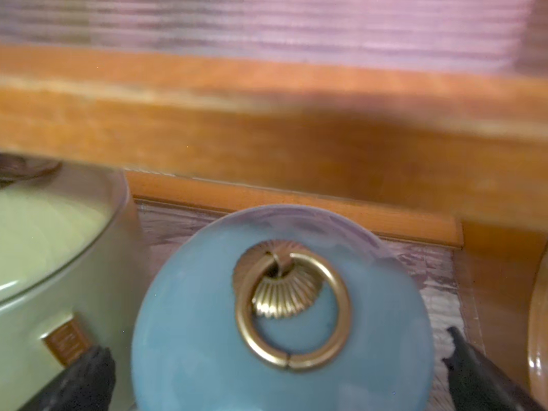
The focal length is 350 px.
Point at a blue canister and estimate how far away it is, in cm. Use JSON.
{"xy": [283, 342], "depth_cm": 7.7}
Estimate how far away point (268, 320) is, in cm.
8.0
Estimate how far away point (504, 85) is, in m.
0.041
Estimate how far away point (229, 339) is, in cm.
7.9
